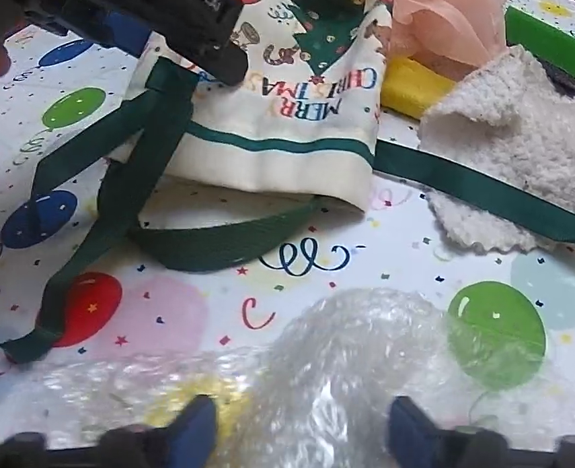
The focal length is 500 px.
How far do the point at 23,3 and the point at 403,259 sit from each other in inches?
7.07

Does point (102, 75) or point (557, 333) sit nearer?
point (557, 333)

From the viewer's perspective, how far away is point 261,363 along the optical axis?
174mm

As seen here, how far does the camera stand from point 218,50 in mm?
180

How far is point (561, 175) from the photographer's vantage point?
0.719 ft

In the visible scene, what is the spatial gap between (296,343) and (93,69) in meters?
0.301

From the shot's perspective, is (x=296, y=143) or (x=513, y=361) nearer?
(x=513, y=361)

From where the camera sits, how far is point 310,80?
240mm

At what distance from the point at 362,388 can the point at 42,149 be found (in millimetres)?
248

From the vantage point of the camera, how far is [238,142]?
224 millimetres

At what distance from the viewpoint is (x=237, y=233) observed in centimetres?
21.6

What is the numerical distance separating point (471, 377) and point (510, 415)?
20 mm

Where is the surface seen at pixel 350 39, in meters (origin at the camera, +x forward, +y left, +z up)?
(0.251, -0.032, 0.103)

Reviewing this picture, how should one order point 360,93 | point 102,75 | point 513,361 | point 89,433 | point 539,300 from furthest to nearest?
point 102,75, point 360,93, point 539,300, point 513,361, point 89,433

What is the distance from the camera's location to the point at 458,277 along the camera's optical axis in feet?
0.680

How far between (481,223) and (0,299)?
22.8cm

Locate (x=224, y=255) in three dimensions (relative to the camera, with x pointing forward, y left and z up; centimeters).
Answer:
(21.5, 2.7, -0.9)

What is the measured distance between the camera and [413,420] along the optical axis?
0.343 feet

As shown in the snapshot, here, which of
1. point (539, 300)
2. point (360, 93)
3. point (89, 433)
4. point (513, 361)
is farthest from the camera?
point (360, 93)

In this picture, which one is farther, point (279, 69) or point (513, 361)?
point (279, 69)

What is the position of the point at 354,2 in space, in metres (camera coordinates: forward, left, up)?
(0.252, -0.035, 0.127)

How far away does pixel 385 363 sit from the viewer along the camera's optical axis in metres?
0.162

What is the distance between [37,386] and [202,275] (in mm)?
84
